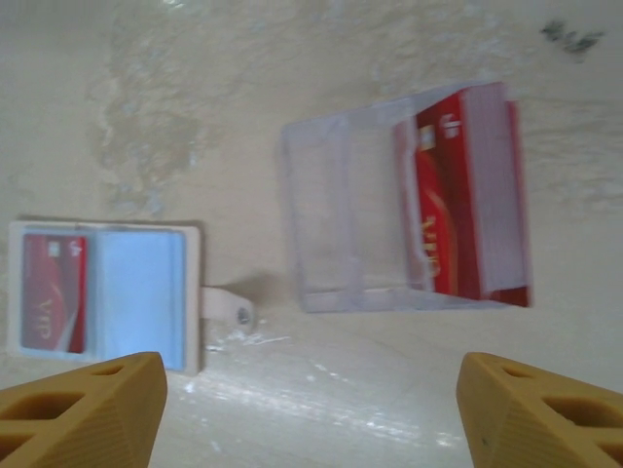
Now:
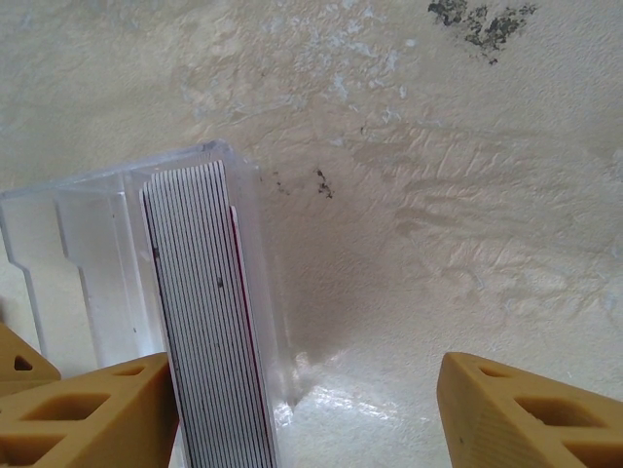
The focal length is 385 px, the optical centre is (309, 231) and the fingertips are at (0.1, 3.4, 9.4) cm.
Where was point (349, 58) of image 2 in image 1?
[491, 58]
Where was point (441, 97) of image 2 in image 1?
[549, 82]
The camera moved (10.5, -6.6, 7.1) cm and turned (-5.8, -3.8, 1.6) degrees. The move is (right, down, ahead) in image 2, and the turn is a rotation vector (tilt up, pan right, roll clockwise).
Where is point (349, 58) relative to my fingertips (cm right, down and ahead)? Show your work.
Match in image 1: (491, 58)
Lens distortion: small
Without the rotation = (491, 58) rotated by (5.8, 3.8, -1.6) degrees = (529, -5)
Shift in x = 529 - 349 = 180 px
Pixels from centre = 529 - 309 = 220 px
Depth = (focal length * move right - pixels from centre * move ahead) / shift = (385 * 10.5 - 220 * 7.1) / 180 = (4042.5 - 1562) / 180 = 2480.5 / 180 = 13.8 cm
Right of the camera = (x - centre x) * depth / focal length = (349 - 309) * 13.8 / 385 = 1.4 cm
Down from the camera = (y - centre y) * depth / focal length = (58 - 231) * 13.8 / 385 = -6.2 cm
Offset = (right, down, depth) - fingertips = (1.4, -6.2, 13.8) - (0.1, 3.4, 9.4) = (1.3, -9.6, 4.4) cm
Would closing now pinch that exact spot? no
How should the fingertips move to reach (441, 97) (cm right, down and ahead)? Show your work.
Match in image 1: (549, 82)
Lens distortion: small
Without the rotation = (549, 82) rotated by (5.8, 3.8, -1.6) degrees = (594, 19)
Shift in x = 594 - 441 = 153 px
Pixels from centre = 594 - 309 = 285 px
Depth = (focal length * move right - pixels from centre * move ahead) / shift = (385 * 10.5 - 285 * 7.1) / 153 = (4042.5 - 2023.5) / 153 = 2019 / 153 = 13.2 cm
Right of the camera = (x - centre x) * depth / focal length = (441 - 309) * 13.2 / 385 = 4.5 cm
Down from the camera = (y - centre y) * depth / focal length = (97 - 231) * 13.2 / 385 = -4.6 cm
Offset = (right, down, depth) - fingertips = (4.5, -4.6, 13.2) - (0.1, 3.4, 9.4) = (4.4, -8.0, 3.8) cm
Would closing now pinch that exact spot? no
